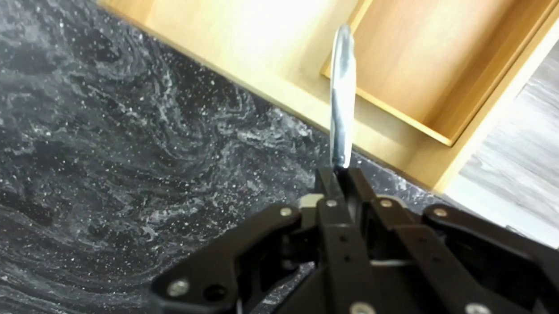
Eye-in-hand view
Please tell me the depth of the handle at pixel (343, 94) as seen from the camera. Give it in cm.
~16.0 centimetres.

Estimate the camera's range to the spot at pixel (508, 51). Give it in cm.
~32.1 centimetres.

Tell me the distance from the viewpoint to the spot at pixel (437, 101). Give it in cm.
~37.6 centimetres.

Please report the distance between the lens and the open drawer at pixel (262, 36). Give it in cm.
~37.4 centimetres.

